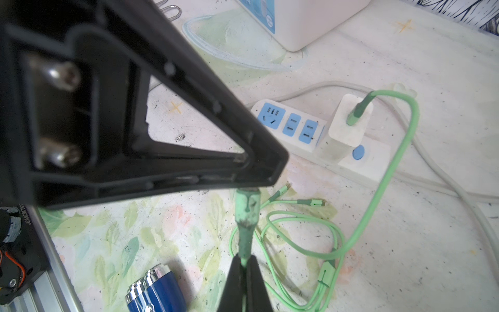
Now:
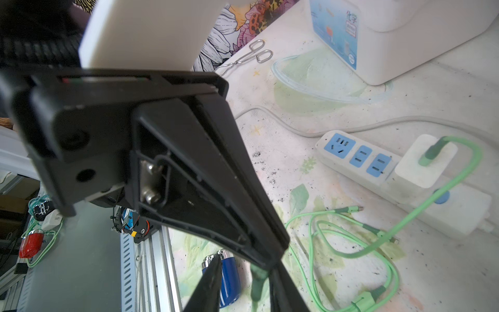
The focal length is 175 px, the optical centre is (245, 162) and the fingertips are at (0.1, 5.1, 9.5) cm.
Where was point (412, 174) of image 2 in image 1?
[343, 135]
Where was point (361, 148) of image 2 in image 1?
[291, 115]
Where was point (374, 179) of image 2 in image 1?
[307, 146]
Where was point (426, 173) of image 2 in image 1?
[353, 132]
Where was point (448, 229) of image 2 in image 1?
[366, 180]
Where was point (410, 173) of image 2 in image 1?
[341, 134]
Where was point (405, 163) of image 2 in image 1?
[336, 124]
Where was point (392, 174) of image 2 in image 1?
[325, 138]
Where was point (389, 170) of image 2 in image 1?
[318, 135]
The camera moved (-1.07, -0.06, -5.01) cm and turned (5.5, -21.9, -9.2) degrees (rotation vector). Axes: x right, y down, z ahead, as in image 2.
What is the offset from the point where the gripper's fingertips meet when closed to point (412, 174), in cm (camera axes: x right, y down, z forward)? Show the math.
In image 1: (343, 135)
Lens distortion: small
Corrected for the turn = (343, 135) rotated by (-5.5, 21.9, 9.2) degrees = (464, 174)
Shift in x = 464 − 412 = 52 px
Pixels from centre = 464 − 245 = 219 px
Depth = (focal length × move right − pixels from centre × move ahead) / shift = (175 × (-1.07) − 219 × (-5.01)) / 52 = (-187.25 − (-1097.19)) / 52 = 909.94 / 52 = 17.5 cm
Right of the camera = (x − centre x) × depth / focal length = (412 − 245) × 17.5 / 175 = 16.7 cm
Down from the camera = (y − centre y) × depth / focal length = (174 − 162) × 17.5 / 175 = 1.2 cm
From the fingertips = (right, down, depth) − fingertips = (16.7, 1.2, 17.5) − (0.1, 5.1, 9.5) = (16.6, -3.9, 8.0) cm
Would the fingertips close on that exact spot? no
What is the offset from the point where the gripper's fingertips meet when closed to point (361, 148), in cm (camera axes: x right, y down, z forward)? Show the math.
In image 1: (291, 115)
Lens distortion: small, but non-square pixels can throw off triangulation
Depth by eye ≈ 26.0 cm
Right of the camera ≈ 17.4 cm
Down from the camera ≈ -2.1 cm
From the fingertips = (right, down, depth) − fingertips = (17.4, -2.1, 26.0) − (0.1, 5.1, 9.5) = (17.3, -7.2, 16.5) cm
Would the fingertips close on that exact spot? no
